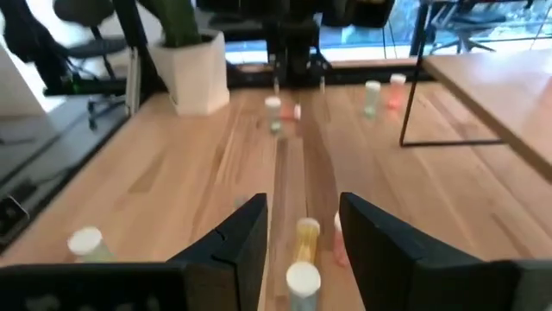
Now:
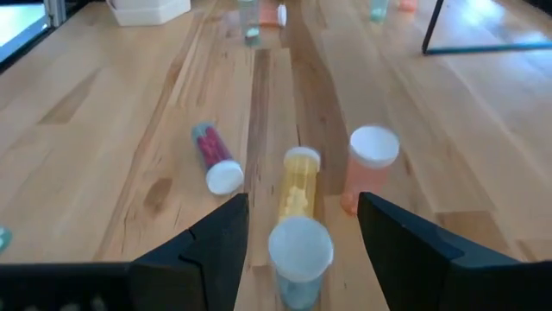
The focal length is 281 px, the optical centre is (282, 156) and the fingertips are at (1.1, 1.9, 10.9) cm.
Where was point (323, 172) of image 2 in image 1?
[321, 236]
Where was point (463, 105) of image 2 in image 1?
[424, 189]
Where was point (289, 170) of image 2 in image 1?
[299, 233]
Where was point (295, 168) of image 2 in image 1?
[303, 232]
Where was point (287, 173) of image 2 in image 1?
[298, 235]
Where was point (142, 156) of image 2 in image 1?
[199, 223]
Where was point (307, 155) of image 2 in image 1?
[311, 223]
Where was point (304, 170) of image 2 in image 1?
[308, 234]
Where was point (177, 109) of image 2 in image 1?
[222, 185]
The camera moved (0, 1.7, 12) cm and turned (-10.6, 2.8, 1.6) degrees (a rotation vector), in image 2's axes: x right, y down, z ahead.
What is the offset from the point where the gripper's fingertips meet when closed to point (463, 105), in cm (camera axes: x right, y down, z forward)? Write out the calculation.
Match in image 1: (424, 189)
Lens distortion: small
Corrected for the turn = (424, 189) rotated by (10.6, -2.8, -1.6) degrees = (407, 133)
Parallax in x = 407 - 463 = -56 px
Pixels from centre = 407 - 282 = 125 px
Depth = (focal length · move right - pixels from centre · move ahead) / parallax = (281 · 0 - 125 · 12) / (-56) = (0 - 1500) / (-56) = -1500 / (-56) = 26.8 cm
Right of the camera ≈ 17.5 cm
Down from the camera ≈ -4.9 cm
From the fingertips = (right, down, depth) - fingertips = (17.5, -4.9, 26.8) - (1.1, 1.9, 10.9) = (16.4, -6.8, 15.9) cm
Between the fingers? no
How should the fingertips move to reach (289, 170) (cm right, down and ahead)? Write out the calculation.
Match in image 1: (299, 233)
Lens distortion: small
Corrected for the turn = (299, 233) rotated by (10.6, -2.8, -1.6) degrees = (286, 179)
Parallax in y = 179 - 170 = 9 px, too small to triangulate
Depth ≈ 20.6 cm
Right of the camera = (x - centre x) · depth / focal length = (289 - 282) · 20.6 / 281 = 0.5 cm
Down from the camera = (y - centre y) · depth / focal length = (170 - 156) · 20.6 / 281 = 1.0 cm
From the fingertips = (right, down, depth) - fingertips = (0.5, 1.0, 20.6) - (1.1, 1.9, 10.9) = (-0.6, -0.9, 9.7) cm
Between the fingers? no
